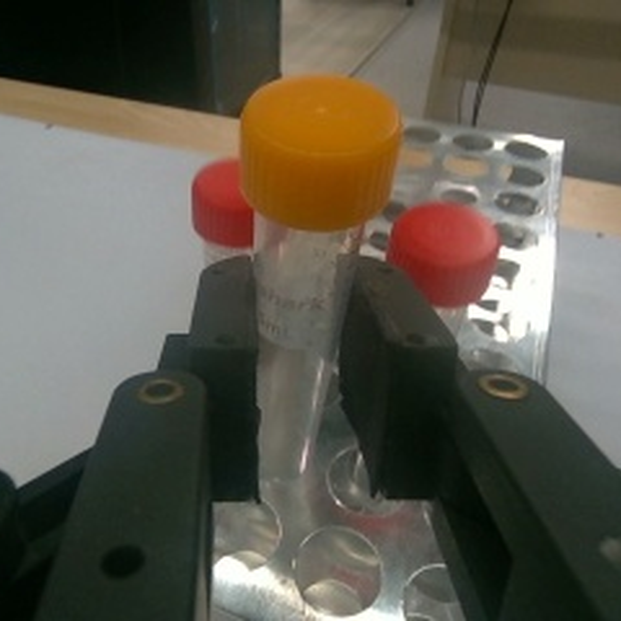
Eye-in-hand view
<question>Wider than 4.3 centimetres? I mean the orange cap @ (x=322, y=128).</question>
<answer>no</answer>
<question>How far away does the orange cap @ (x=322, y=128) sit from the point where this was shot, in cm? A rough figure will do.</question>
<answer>Estimated at 6 centimetres.</answer>
